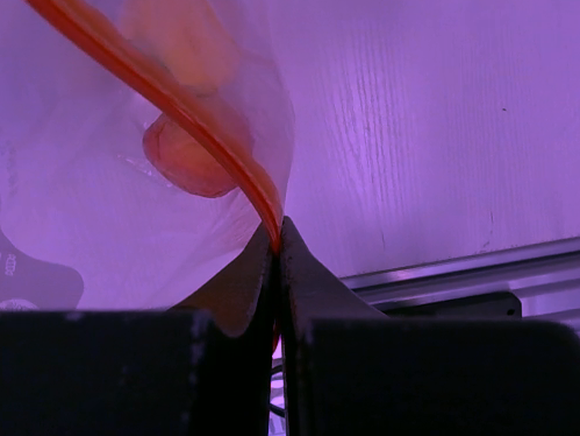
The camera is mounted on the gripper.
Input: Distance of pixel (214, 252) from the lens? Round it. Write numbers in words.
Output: thirty-eight centimetres
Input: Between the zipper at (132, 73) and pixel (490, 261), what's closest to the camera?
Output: the zipper at (132, 73)
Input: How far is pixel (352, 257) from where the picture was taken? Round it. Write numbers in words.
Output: forty centimetres
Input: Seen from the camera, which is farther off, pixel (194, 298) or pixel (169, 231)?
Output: pixel (169, 231)
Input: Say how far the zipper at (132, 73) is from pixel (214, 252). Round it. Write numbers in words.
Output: fifteen centimetres
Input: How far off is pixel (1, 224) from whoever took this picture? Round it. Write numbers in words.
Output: thirty-six centimetres
